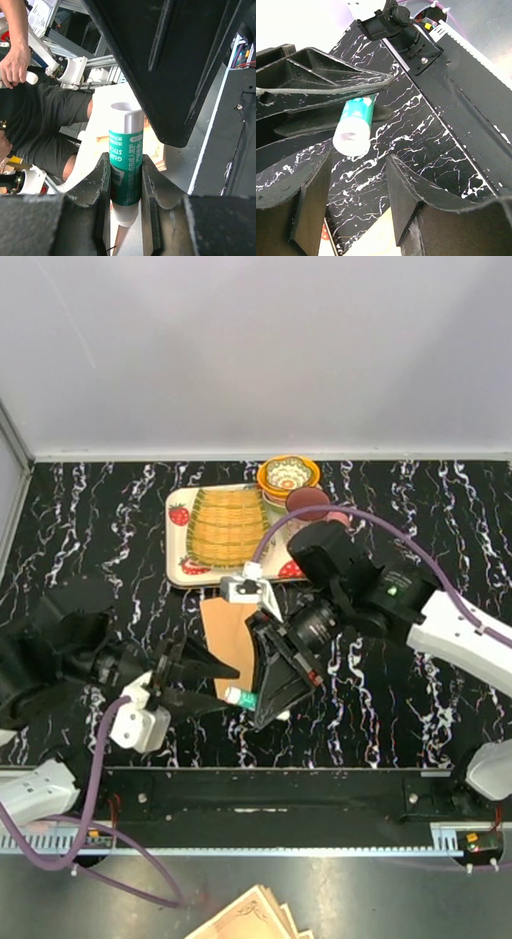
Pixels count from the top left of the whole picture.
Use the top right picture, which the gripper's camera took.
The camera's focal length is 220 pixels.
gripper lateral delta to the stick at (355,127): left by 0.1 centimetres
